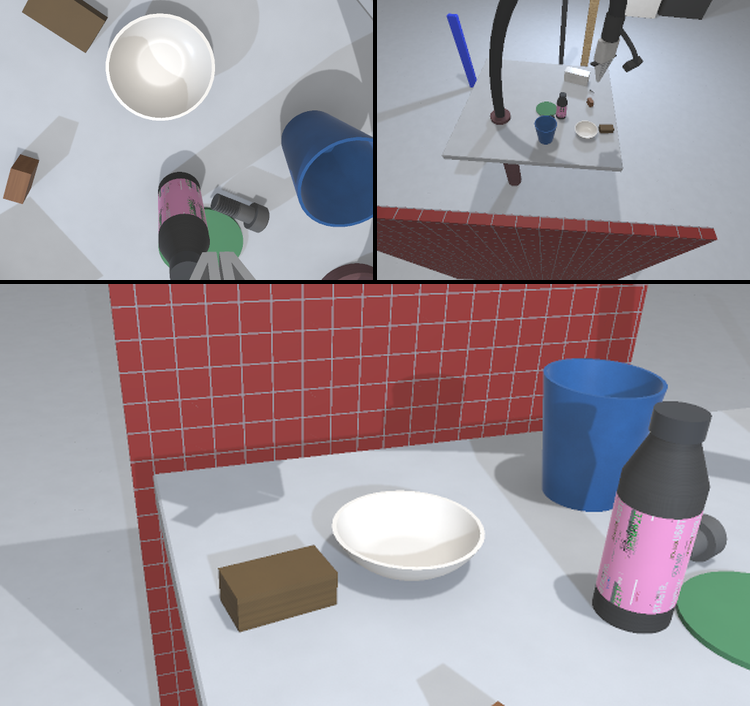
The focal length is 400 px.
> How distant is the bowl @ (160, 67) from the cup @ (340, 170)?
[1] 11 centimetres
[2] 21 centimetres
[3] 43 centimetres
2
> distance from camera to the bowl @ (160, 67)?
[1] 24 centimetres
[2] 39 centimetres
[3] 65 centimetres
2
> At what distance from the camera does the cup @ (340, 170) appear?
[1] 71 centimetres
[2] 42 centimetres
2
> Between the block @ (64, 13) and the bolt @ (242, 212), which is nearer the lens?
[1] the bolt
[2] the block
2
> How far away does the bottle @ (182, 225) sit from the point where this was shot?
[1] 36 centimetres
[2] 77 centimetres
1
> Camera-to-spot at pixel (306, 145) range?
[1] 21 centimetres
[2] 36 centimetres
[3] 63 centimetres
2
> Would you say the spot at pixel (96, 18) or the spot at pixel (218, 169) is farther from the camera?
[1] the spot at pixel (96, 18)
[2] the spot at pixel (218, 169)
2
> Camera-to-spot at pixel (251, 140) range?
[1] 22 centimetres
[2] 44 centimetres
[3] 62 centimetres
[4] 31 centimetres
2
